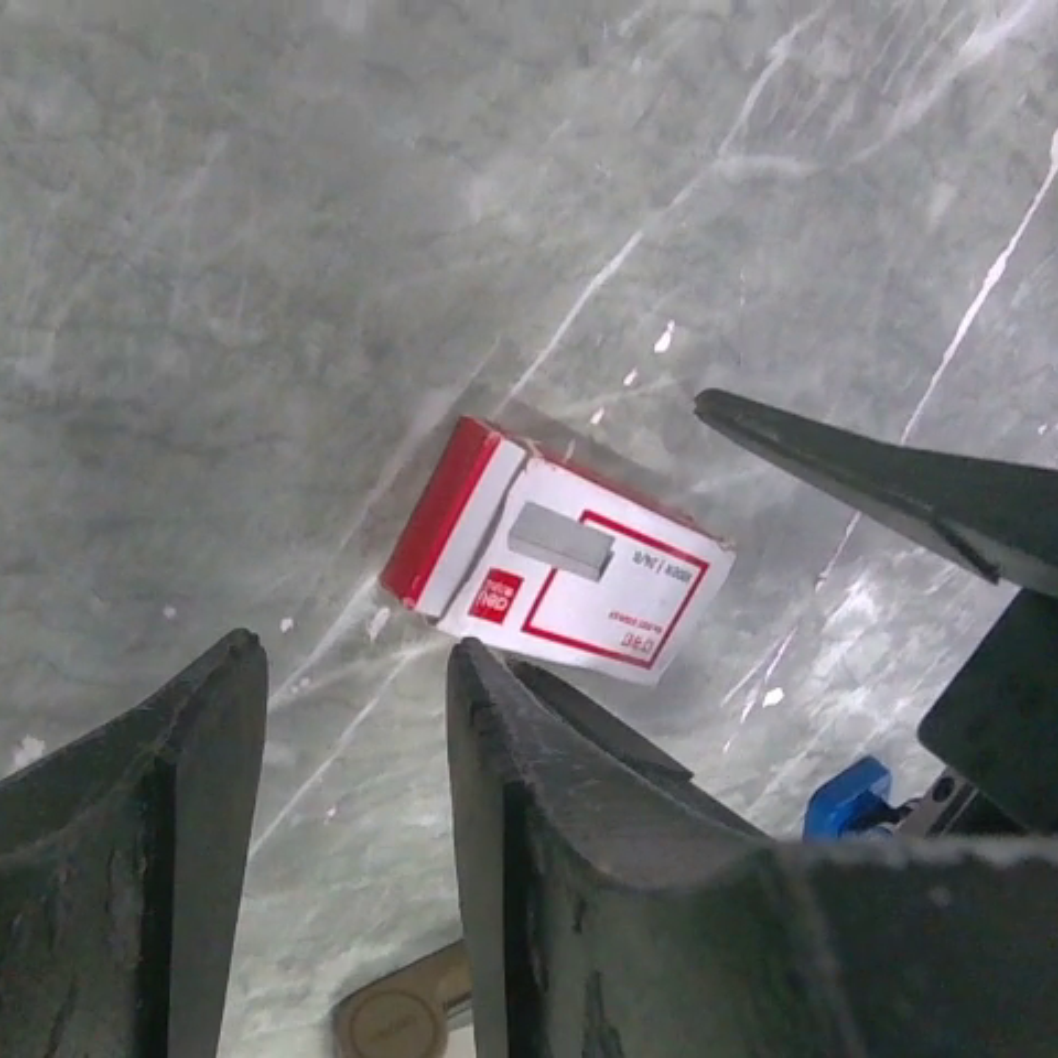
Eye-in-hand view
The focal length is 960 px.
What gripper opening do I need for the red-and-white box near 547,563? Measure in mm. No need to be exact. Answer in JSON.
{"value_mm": 37}
